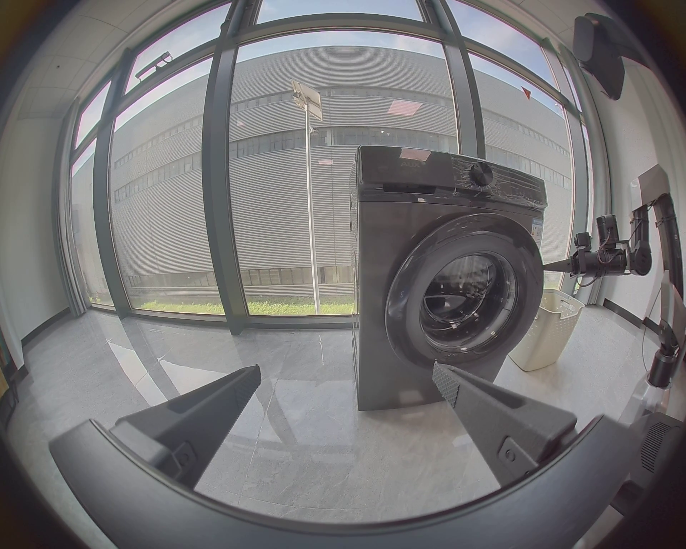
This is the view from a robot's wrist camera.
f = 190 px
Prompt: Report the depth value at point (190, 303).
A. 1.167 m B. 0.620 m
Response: A. 1.167 m

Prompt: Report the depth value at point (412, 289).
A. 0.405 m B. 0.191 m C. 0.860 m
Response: A. 0.405 m

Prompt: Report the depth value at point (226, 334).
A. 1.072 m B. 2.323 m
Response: A. 1.072 m

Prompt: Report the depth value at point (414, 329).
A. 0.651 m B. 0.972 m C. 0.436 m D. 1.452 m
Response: C. 0.436 m

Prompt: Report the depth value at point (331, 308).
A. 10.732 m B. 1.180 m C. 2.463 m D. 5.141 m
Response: B. 1.180 m

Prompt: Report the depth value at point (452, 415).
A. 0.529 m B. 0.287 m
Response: A. 0.529 m

